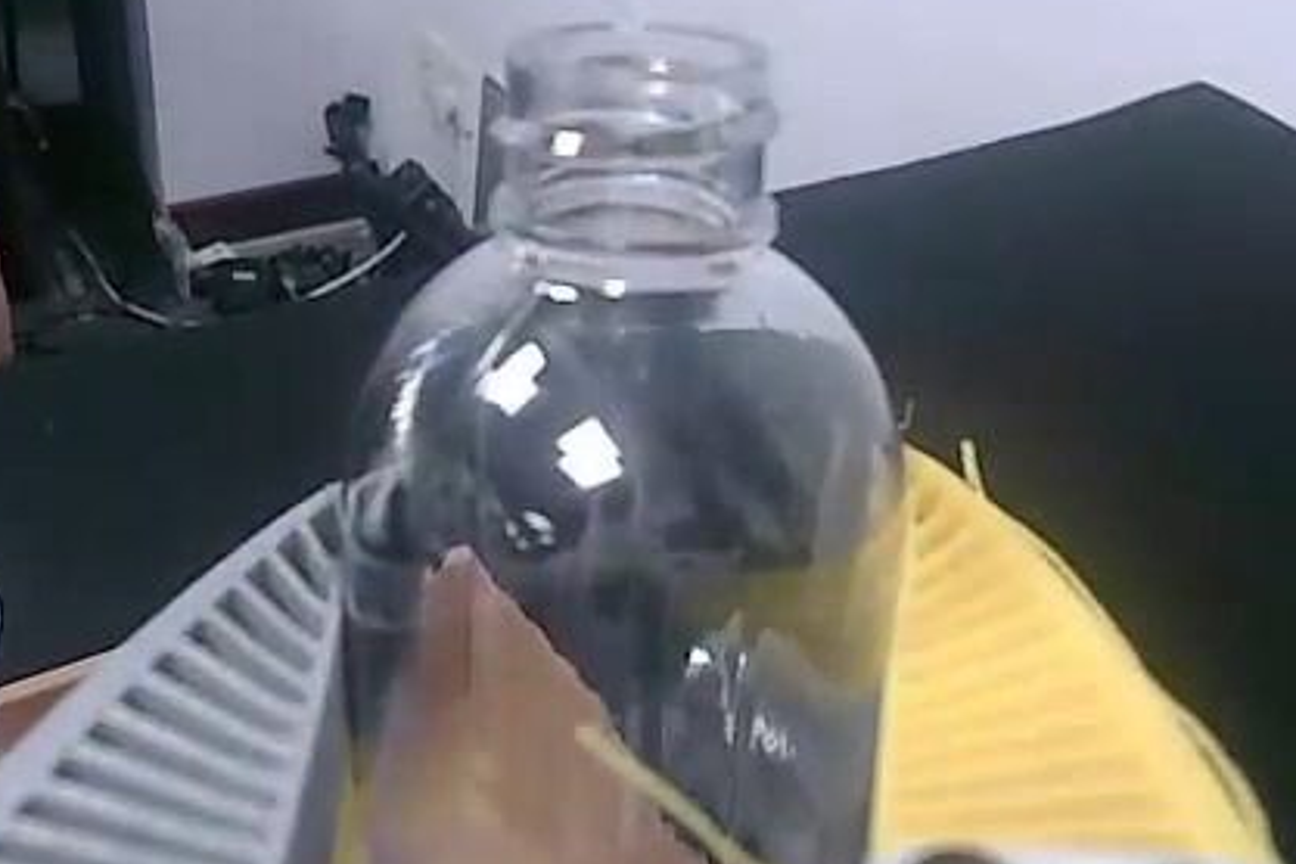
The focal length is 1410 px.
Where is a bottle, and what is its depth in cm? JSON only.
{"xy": [626, 548], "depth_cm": 9.9}
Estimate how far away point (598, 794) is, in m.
0.100
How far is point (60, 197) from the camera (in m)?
1.934
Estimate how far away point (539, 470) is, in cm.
10.1
